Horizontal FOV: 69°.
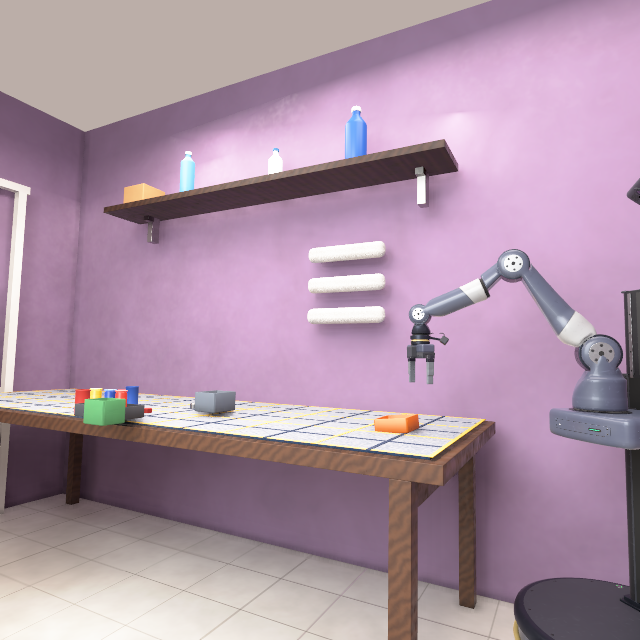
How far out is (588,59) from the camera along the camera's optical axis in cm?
197.4

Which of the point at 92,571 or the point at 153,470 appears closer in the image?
the point at 92,571

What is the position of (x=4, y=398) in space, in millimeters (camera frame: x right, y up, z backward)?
(-1678, -418, -2470)

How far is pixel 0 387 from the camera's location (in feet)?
9.66

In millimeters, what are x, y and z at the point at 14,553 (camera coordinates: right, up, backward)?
(-1533, -1172, -2330)

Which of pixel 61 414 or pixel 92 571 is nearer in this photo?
pixel 61 414

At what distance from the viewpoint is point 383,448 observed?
1285mm

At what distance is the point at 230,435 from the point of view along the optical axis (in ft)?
4.85

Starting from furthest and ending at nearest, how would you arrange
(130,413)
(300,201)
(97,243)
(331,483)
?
1. (97,243)
2. (300,201)
3. (331,483)
4. (130,413)

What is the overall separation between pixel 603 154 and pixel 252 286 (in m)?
1.81

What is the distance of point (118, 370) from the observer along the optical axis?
3170 millimetres

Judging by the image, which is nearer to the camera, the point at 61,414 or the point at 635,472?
the point at 635,472

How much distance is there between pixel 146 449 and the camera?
9.802 ft

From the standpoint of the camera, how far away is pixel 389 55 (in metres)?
2.41

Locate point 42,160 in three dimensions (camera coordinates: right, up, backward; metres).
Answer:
(-1.949, 1.120, -3.262)

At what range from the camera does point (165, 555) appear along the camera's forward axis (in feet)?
7.68

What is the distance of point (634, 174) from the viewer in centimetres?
186.2

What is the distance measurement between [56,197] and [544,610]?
367.8 cm

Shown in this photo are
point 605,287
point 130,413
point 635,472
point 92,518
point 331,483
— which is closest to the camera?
point 635,472

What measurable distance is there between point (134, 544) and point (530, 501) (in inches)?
78.23

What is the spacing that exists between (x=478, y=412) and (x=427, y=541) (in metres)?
0.64

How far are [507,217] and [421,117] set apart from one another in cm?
67.9

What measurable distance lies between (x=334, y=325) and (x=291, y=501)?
37.91 inches
